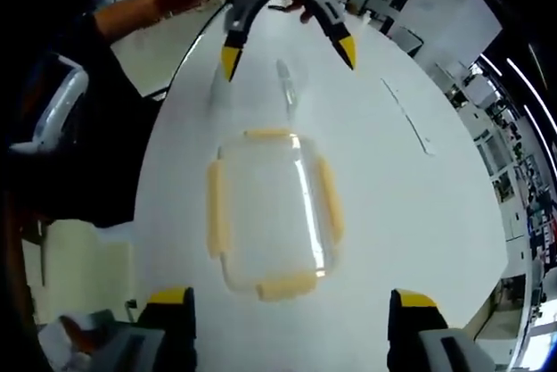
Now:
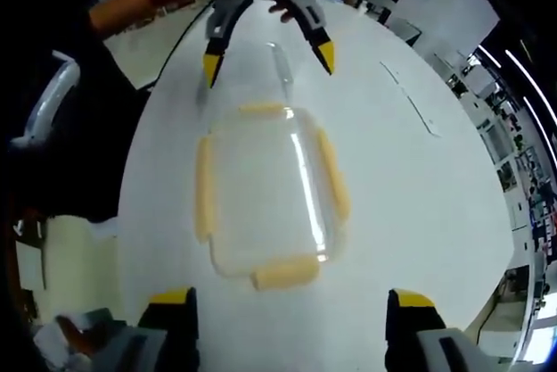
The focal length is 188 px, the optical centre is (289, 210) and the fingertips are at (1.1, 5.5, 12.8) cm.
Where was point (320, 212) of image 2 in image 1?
[319, 234]
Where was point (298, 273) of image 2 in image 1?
[298, 287]
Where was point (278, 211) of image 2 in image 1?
[282, 233]
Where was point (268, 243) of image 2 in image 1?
[273, 261]
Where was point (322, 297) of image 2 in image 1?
[319, 307]
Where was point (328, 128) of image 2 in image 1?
[329, 154]
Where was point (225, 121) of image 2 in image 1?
[233, 144]
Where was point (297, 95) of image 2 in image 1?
[300, 119]
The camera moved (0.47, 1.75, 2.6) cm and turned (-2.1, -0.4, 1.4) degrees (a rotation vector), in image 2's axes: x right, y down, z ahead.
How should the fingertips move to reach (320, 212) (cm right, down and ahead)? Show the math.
In image 1: (319, 234)
Lens distortion: small
Without the rotation = (319, 234) rotated by (2.1, 0.4, -1.4) degrees = (321, 226)
Parallax in y = 226 − 212 = 14 px
Pixels from centre = 226 − 210 = 16 px
Depth = (focal length × move down − pixels from centre × move ahead) / parallax = (188 × 1.75 − 16 × 2.6) / 14 = (329 − 41.6) / 14 = 287.4 / 14 = 20.5 cm
Right of the camera = (x − centre x) × depth / focal length = (320 − 289) × 20.5 / 188 = 3.4 cm
Down from the camera = (y − centre y) × depth / focal length = (212 − 210) × 20.5 / 188 = 0.2 cm
From the fingertips = (right, down, depth) − fingertips = (3.4, 0.2, 20.5) − (1.1, 5.5, 12.8) = (2.3, -5.3, 7.7) cm
Between the fingers? no
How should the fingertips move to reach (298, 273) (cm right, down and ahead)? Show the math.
In image 1: (298, 287)
Lens distortion: small
Without the rotation = (298, 287) rotated by (2.1, 0.4, -1.4) degrees = (301, 279)
Parallax in y = 279 − 273 = 6 px, too small to triangulate
Depth by eye ≈ 17.8 cm
Right of the camera ≈ 0.9 cm
Down from the camera ≈ 6.2 cm
From the fingertips = (right, down, depth) − fingertips = (0.9, 6.2, 17.8) − (1.1, 5.5, 12.8) = (-0.2, 0.7, 5.0) cm
Between the fingers? no
